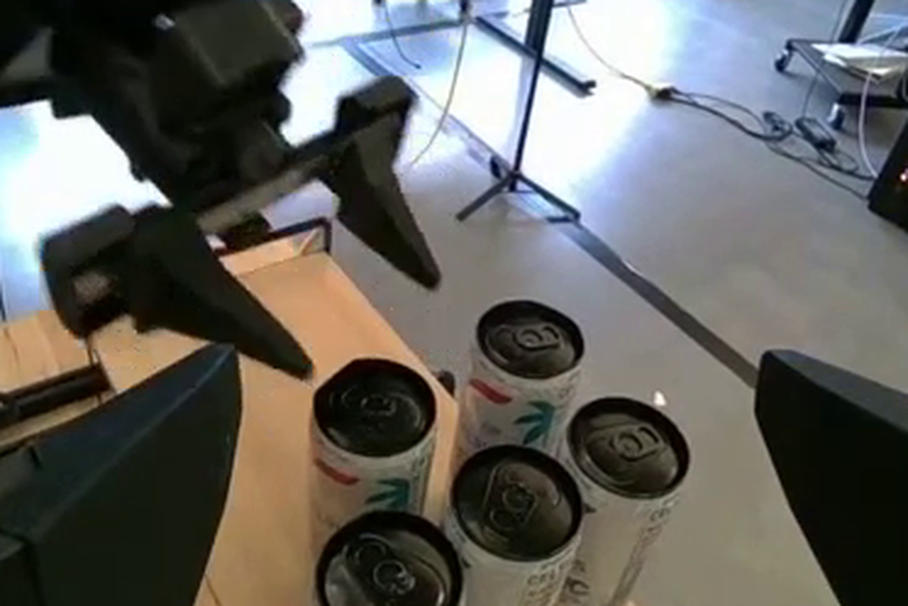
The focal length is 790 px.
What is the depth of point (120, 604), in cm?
7.2
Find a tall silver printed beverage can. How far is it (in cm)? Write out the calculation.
Pixel: (513, 511)
Opposite edges: (462, 563), (569, 563)
Apparent size = 569 - 462 = 107 px
Physical size: about 4.2 cm
Distance from the camera = focal length * physical size / apparent size = 790 * 4.2 / 107 = 31.0 cm
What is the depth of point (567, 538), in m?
0.307
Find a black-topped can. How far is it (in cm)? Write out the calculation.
Pixel: (389, 573)
Opposite edges: (313, 596), (462, 596)
Apparent size = 462 - 313 = 149 px
Physical size: about 5.3 cm
Distance from the camera = focal length * physical size / apparent size = 790 * 5.3 / 149 = 28.1 cm
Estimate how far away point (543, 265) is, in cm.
232.5
